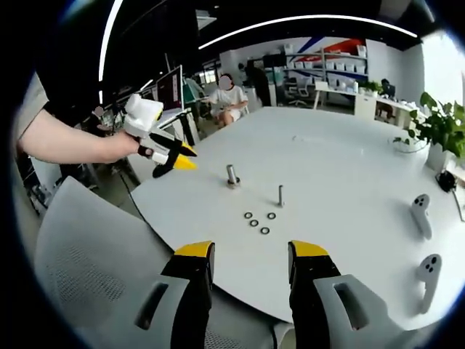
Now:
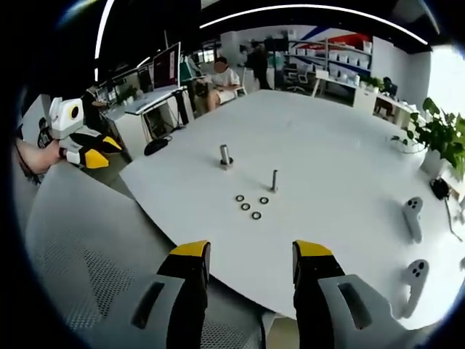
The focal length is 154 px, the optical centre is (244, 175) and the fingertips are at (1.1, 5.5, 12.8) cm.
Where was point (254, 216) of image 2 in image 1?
[263, 232]
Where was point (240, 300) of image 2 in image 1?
[250, 312]
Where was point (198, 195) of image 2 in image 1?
[207, 214]
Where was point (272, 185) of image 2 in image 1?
[279, 200]
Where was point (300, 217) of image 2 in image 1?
[307, 229]
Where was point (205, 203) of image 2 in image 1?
[214, 221]
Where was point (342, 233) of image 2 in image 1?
[350, 241]
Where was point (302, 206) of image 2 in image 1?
[309, 218]
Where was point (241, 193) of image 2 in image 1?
[249, 210]
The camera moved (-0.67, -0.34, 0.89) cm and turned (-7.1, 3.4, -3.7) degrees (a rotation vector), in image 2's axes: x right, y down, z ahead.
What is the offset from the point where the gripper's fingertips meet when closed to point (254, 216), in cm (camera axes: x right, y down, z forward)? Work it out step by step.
Same point in image 1: (263, 232)
Lens distortion: small
Corrected for the turn = (263, 232) rotated by (7.1, -3.4, 3.7) degrees = (250, 212)
Parallax in x = 250 - 254 = -4 px, too small to triangulate
Depth: about 29.5 cm
Right of the camera: about 2.0 cm
Down from the camera: about 8.2 cm
From the fingertips = (right, down, depth) - fingertips = (2.0, 8.2, 29.5) - (1.1, 5.5, 12.8) = (0.9, 2.7, 16.7) cm
Between the fingers? no
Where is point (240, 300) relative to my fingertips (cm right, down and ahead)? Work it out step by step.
Same point in image 1: (250, 312)
Lens distortion: too large to triangulate
Depth: about 18.6 cm
Right of the camera: about -0.7 cm
Down from the camera: about 20.0 cm
From the fingertips = (right, down, depth) - fingertips = (-0.7, 20.0, 18.6) - (1.1, 5.5, 12.8) = (-1.8, 14.5, 5.8) cm
Between the fingers? no
